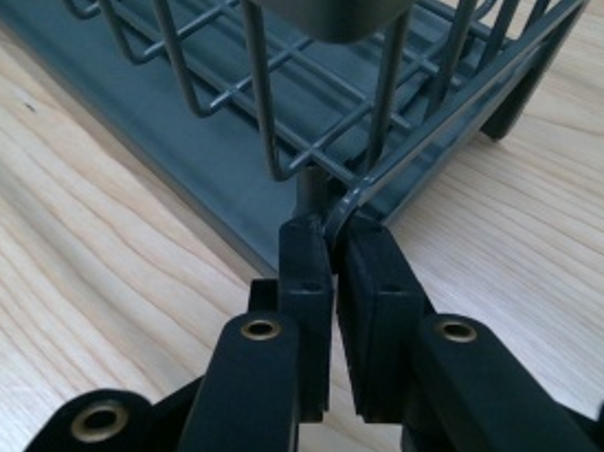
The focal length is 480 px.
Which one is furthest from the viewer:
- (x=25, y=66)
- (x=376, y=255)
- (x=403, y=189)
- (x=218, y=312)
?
(x=25, y=66)

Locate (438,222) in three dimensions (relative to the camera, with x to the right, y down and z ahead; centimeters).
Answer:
(4.3, -0.1, 15.3)

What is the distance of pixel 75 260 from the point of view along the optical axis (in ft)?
0.488

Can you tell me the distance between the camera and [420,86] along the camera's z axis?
155 mm

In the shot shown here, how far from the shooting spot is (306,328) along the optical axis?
2.97 inches

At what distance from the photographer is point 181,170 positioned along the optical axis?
0.144 m

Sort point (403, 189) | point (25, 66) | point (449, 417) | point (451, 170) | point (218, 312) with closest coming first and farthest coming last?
1. point (449, 417)
2. point (403, 189)
3. point (218, 312)
4. point (451, 170)
5. point (25, 66)

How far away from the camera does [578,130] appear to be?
17.0cm

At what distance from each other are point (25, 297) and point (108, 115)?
6.6 cm

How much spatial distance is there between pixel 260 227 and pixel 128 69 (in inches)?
3.51

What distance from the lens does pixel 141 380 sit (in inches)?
5.13

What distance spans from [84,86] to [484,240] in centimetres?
14.7

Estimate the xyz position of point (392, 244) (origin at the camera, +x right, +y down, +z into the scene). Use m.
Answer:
(0.017, 0.003, 0.088)

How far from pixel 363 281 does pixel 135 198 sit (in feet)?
0.349

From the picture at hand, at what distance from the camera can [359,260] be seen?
0.084m

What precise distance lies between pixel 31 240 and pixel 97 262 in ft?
0.083

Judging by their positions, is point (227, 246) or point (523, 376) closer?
point (523, 376)

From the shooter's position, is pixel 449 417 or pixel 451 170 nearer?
pixel 449 417

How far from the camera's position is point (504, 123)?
161 mm

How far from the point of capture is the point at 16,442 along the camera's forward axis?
4.88 inches

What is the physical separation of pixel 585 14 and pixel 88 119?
0.661 ft

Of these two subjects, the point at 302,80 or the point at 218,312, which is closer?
the point at 218,312

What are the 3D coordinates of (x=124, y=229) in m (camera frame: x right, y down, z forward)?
(-0.058, 0.001, 0.153)
